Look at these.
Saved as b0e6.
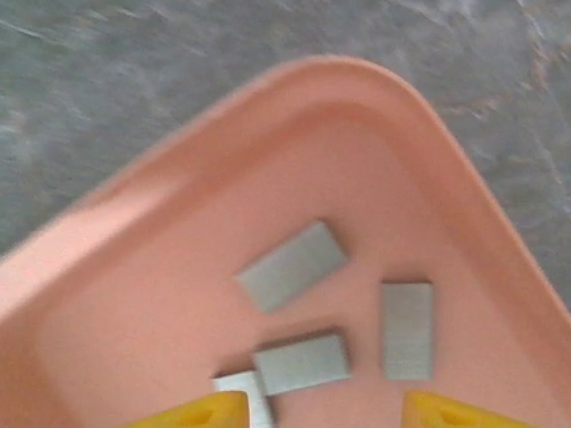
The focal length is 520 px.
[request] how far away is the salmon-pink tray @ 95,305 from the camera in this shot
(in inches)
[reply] 5.7 inches from the camera.
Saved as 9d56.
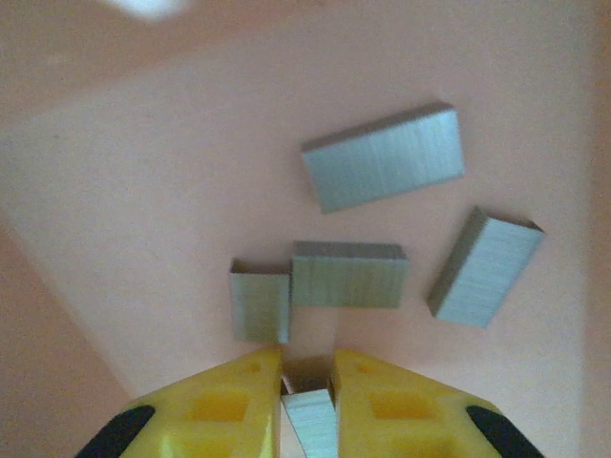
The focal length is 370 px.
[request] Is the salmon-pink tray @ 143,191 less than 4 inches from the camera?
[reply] Yes.
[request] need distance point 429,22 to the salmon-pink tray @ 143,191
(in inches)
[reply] It's about 2.3 inches.
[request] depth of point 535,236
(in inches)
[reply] Somewhere near 2.8 inches.
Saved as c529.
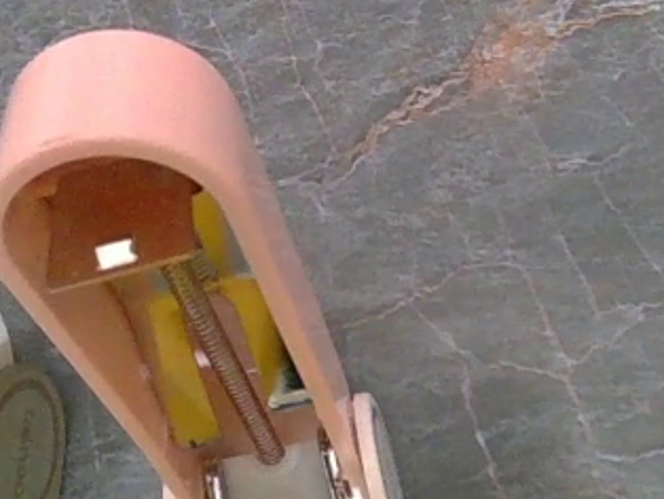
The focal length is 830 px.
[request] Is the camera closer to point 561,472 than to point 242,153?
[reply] No.
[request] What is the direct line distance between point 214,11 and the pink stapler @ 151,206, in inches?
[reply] Somewhere around 3.2 inches.
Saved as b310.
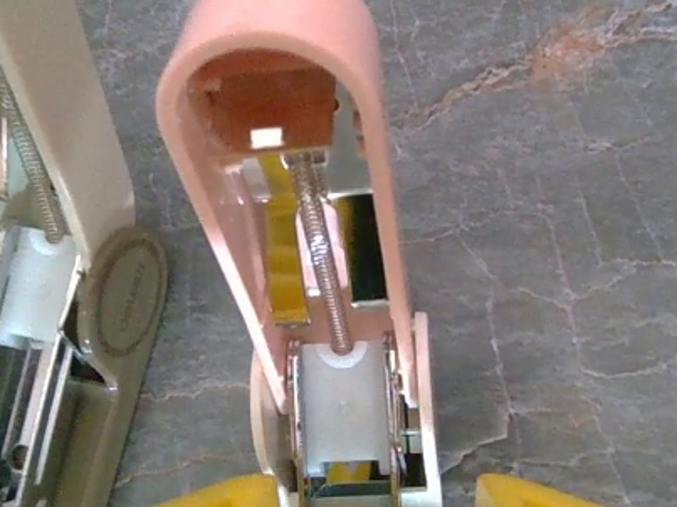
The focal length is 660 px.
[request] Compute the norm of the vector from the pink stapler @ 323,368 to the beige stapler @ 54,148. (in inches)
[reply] The distance is about 1.9 inches.
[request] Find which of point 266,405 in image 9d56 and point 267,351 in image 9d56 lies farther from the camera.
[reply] The more distant is point 267,351 in image 9d56.
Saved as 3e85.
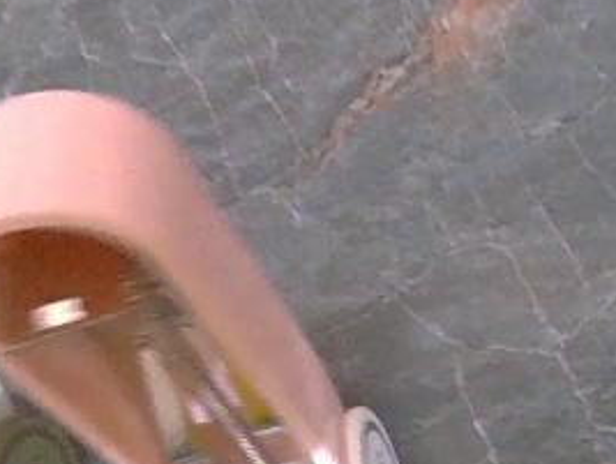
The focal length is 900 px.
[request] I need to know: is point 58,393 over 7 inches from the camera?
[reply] No.
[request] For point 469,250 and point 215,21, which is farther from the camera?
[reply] Looks like point 215,21.
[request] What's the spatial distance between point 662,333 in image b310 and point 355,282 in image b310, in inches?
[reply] Straight line: 2.4 inches.
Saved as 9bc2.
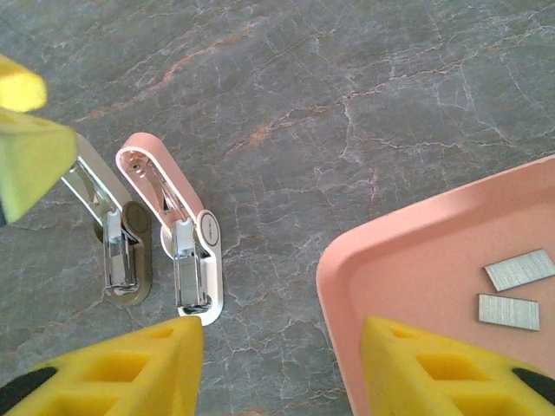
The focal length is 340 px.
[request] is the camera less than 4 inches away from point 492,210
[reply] No.
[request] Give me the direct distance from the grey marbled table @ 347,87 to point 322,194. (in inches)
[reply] Around 3.0 inches.
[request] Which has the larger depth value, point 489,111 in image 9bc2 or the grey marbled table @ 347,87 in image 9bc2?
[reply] The grey marbled table @ 347,87 in image 9bc2, it's more distant.
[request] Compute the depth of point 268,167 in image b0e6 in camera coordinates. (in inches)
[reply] It's 5.2 inches away.
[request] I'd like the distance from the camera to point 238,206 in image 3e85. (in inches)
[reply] Around 5.7 inches.
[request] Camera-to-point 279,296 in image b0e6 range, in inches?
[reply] 5.2 inches from the camera.
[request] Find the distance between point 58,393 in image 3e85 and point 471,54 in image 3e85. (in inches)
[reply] 3.3 inches
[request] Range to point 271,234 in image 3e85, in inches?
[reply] Roughly 5.6 inches.
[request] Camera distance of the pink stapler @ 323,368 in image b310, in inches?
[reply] The pink stapler @ 323,368 in image b310 sits about 4.0 inches away.
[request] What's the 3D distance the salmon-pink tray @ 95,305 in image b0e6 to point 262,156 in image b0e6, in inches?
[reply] About 2.4 inches.
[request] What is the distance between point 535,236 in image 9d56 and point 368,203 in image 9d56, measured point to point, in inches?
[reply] The distance is about 1.3 inches.
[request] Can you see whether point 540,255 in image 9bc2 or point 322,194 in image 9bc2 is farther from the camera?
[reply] It would be point 322,194 in image 9bc2.
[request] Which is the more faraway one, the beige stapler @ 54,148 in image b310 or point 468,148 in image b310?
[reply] Farther: point 468,148 in image b310
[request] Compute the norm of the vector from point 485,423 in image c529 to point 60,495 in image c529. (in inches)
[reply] Roughly 2.6 inches in a straight line.
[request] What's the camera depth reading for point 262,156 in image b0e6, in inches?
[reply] Maybe 5.2 inches.
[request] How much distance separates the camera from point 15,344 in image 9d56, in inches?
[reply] Roughly 3.0 inches.
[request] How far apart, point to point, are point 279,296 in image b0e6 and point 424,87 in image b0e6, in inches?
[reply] approx 2.5 inches
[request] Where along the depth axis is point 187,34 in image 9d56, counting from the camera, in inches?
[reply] Point 187,34 in image 9d56 sits about 2.4 inches away.
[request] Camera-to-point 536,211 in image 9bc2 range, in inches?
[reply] Roughly 6.4 inches from the viewpoint.
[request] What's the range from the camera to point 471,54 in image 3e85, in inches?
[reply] About 5.4 inches.
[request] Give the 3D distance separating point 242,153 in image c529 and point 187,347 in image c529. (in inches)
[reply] About 1.0 inches.
